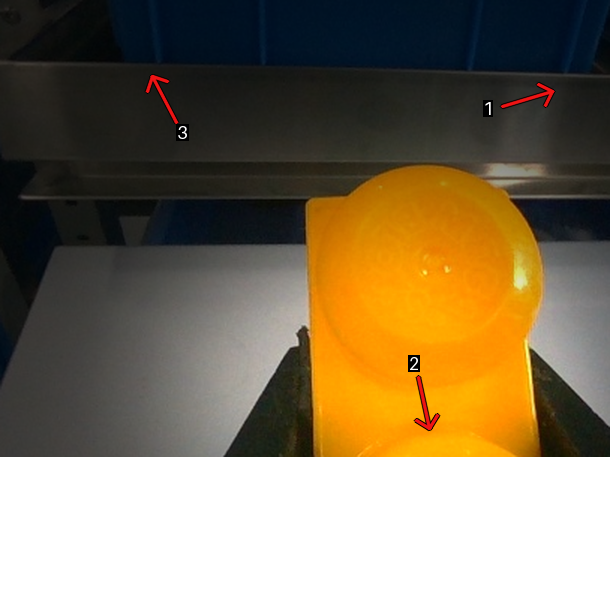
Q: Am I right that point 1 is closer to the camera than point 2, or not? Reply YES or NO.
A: NO
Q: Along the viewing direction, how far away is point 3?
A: approx. 374 millimetres
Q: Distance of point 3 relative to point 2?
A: approx. 340 millimetres
